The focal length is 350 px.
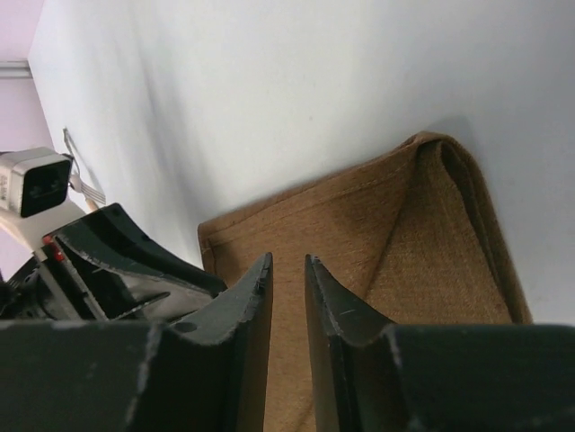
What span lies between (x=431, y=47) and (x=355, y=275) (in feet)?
0.368

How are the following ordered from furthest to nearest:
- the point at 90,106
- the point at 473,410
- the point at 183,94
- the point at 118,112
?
the point at 90,106 > the point at 118,112 > the point at 183,94 > the point at 473,410

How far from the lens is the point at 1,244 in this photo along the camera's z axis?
2.464ft

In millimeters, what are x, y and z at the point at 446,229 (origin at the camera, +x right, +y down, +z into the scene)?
(64, 5, 144)

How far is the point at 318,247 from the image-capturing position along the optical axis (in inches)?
8.10

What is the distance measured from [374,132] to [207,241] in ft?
0.635

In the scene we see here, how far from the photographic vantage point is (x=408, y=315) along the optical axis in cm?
17.2

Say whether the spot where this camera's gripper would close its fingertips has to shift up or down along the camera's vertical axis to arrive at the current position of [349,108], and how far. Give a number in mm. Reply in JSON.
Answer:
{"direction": "up", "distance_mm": 72}

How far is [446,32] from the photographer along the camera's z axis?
5.25 inches

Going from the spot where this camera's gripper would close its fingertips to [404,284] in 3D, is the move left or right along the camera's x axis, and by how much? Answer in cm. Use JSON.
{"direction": "right", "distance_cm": 5.6}

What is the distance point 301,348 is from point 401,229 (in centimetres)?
13.3

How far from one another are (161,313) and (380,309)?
0.558 ft

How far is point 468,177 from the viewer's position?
5.35 inches

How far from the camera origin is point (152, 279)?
0.257 m

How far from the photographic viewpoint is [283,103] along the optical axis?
0.209m

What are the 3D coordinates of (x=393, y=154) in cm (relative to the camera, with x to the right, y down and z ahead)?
(4.3, -2.7, 14.9)

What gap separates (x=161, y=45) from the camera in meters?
0.302

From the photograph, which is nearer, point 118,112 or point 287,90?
point 287,90

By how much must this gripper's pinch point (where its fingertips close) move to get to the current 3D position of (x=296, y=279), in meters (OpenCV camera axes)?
(0.005, 0.024, 0.085)

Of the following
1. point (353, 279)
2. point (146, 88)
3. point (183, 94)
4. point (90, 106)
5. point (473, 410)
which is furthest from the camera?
point (90, 106)

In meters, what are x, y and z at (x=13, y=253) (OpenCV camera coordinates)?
(-0.611, 0.076, 0.763)

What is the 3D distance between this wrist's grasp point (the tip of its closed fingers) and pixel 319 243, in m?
0.057

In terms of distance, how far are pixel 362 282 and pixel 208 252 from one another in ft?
0.551

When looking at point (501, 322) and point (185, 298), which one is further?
point (185, 298)

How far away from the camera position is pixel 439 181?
0.457ft

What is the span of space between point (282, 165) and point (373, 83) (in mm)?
82

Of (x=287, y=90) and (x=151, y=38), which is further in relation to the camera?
(x=151, y=38)
